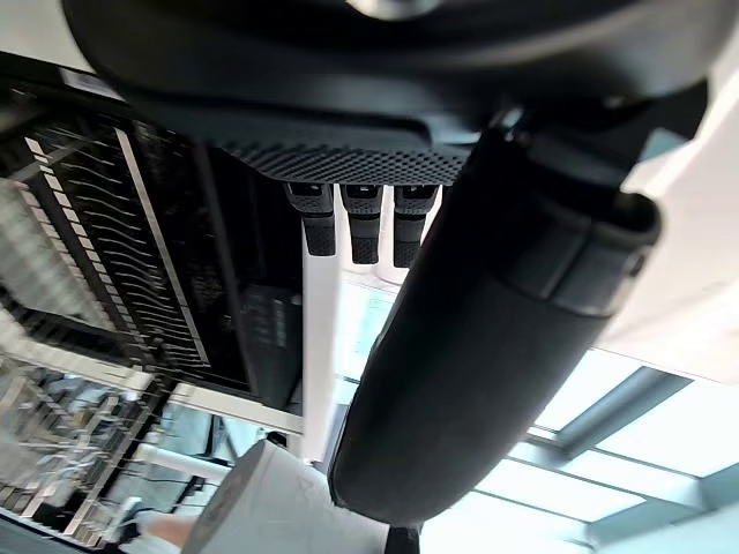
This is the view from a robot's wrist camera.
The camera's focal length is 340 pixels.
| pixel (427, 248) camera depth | 0.052 metres |
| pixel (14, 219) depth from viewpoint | 0.440 metres |
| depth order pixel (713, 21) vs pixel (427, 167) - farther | pixel (427, 167) |
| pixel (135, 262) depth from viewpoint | 0.480 metres |
